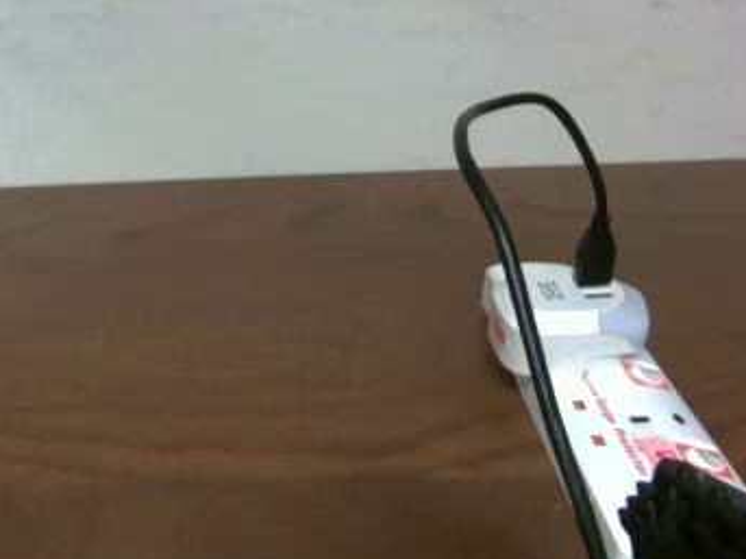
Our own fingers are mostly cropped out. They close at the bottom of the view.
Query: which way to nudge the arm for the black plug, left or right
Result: right
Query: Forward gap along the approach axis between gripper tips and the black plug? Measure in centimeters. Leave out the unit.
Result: 23.6
